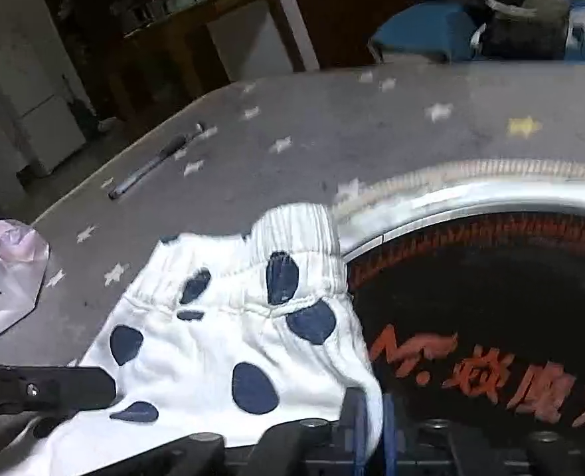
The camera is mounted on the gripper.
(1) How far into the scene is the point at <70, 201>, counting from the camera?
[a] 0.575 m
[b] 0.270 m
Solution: [a] 0.575 m
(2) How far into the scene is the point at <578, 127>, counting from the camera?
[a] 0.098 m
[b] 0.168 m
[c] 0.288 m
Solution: [c] 0.288 m
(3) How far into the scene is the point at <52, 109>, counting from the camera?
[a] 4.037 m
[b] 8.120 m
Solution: [a] 4.037 m
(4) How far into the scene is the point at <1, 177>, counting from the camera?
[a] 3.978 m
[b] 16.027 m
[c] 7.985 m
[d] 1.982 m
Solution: [a] 3.978 m
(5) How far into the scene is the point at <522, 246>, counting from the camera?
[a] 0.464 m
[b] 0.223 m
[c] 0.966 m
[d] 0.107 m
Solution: [b] 0.223 m
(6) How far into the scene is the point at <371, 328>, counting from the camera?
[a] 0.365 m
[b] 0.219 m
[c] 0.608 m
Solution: [b] 0.219 m
